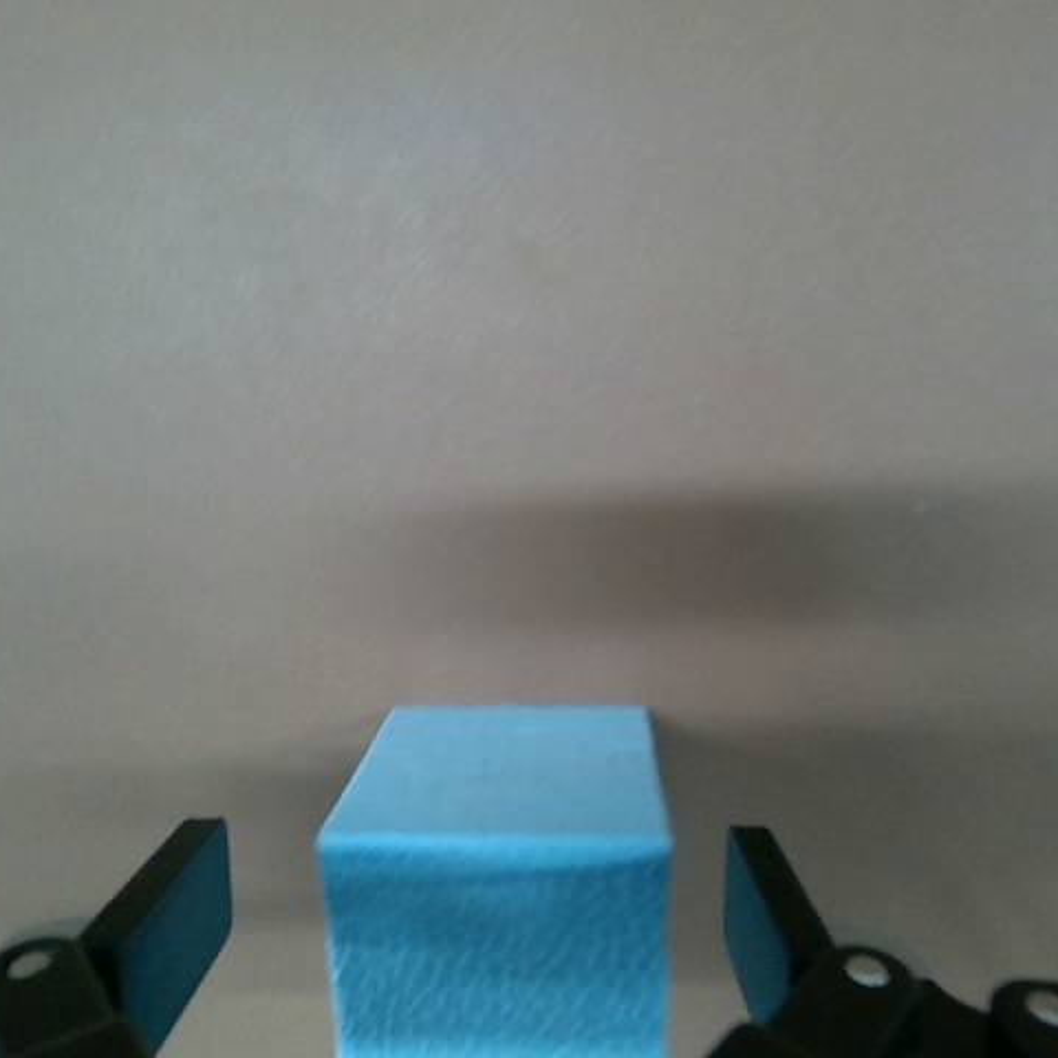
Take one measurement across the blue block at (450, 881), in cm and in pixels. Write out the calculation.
Physical size ≈ 5.7 cm
Endpoints: (322, 881), (668, 881)
Apparent size = 668 - 322 = 346 px
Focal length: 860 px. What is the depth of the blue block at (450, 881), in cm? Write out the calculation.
Depth = focal length × physical size / apparent size = 860 × 5.7 / 346 = 14.2 cm
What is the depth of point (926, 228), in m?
0.18
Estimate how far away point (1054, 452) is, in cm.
18.5
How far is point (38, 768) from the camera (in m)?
0.21
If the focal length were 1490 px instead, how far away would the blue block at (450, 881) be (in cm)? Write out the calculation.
Depth = focal length × physical size / apparent size = 1490 × 5.7 / 346 = 24.5 cm
